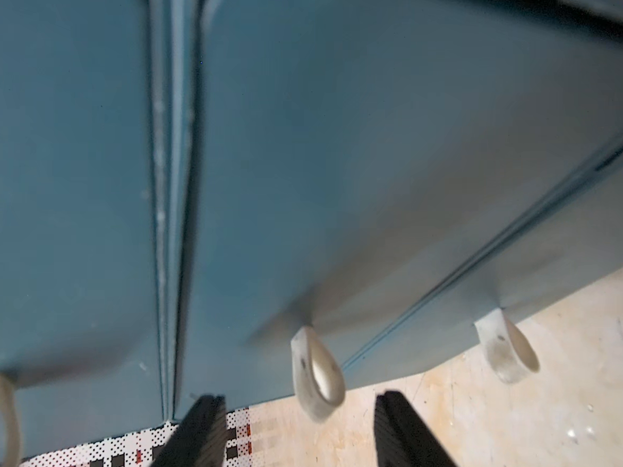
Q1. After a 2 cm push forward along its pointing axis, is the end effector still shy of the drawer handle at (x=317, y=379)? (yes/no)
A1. No.

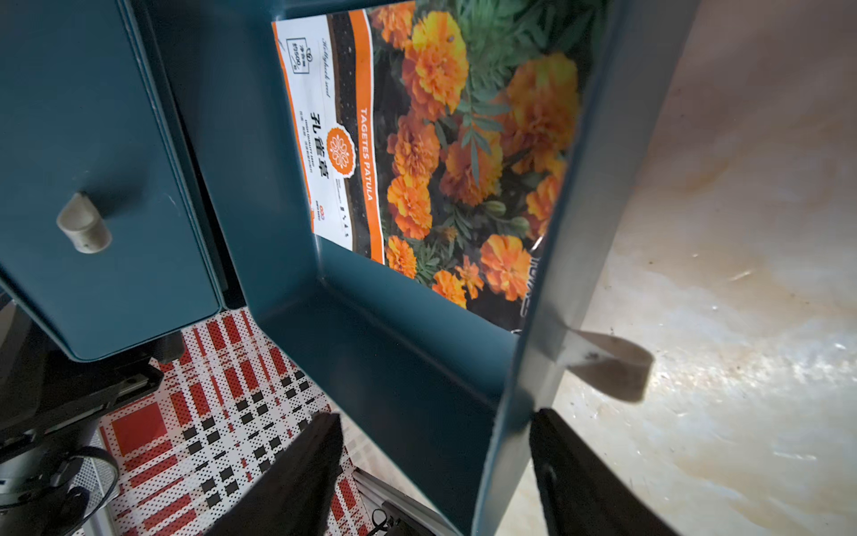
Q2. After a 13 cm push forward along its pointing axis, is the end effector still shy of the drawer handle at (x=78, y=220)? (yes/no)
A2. No.

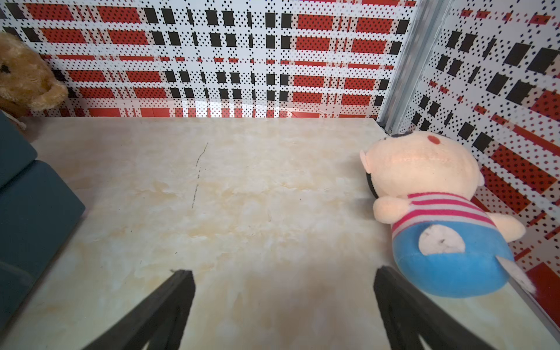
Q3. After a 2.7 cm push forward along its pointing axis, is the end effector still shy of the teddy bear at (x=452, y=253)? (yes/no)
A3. Yes.

